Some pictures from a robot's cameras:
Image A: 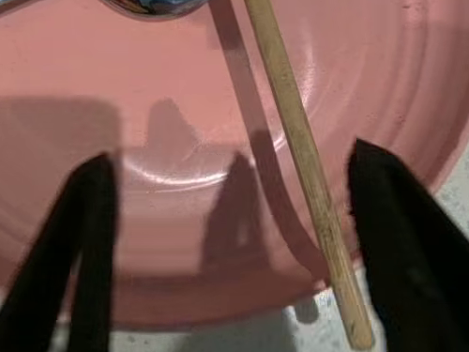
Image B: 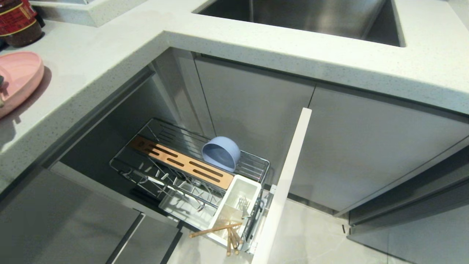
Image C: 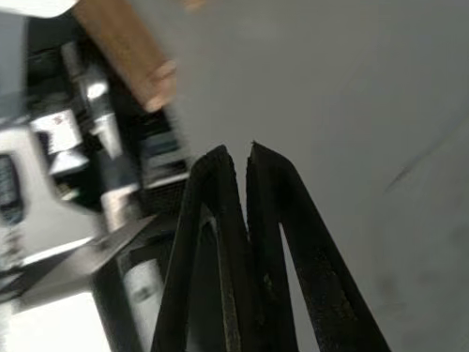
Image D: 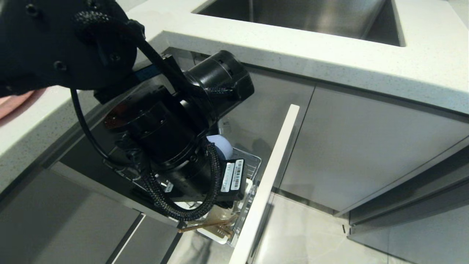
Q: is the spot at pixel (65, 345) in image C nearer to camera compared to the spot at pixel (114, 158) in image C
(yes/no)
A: Yes.
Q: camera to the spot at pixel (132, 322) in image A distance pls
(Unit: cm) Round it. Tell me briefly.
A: 16 cm or so.
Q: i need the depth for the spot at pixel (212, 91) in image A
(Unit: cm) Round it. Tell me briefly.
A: That's 19 cm.
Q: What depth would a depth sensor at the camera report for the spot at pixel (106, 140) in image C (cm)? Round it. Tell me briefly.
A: Around 78 cm.
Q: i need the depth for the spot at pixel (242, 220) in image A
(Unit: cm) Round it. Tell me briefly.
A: It's roughly 19 cm from the lens.
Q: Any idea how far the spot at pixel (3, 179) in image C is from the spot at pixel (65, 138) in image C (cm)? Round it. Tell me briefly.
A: Around 27 cm, point to point.
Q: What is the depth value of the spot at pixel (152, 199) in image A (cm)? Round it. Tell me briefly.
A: I'd say 19 cm.
